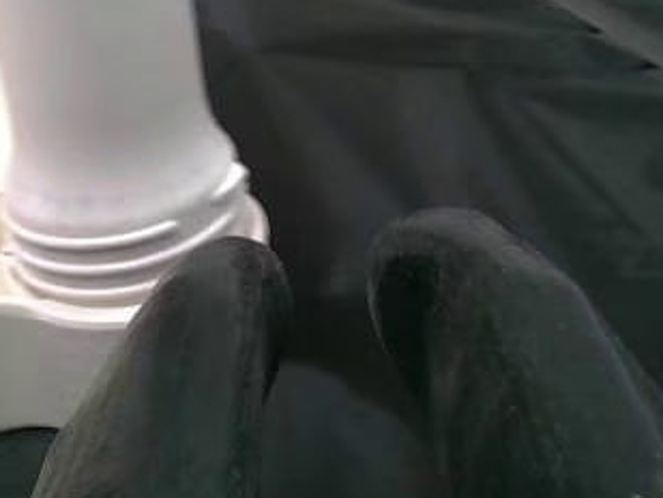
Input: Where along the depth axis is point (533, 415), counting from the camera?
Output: Depth: 2.5 inches.
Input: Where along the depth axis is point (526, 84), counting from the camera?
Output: Depth: 12.0 inches.
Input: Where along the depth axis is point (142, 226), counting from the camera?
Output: Depth: 5.8 inches.
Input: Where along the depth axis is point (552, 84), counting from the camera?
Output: Depth: 12.0 inches.
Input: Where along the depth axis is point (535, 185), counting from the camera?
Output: Depth: 9.7 inches.
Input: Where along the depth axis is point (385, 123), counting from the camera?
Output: Depth: 11.0 inches.
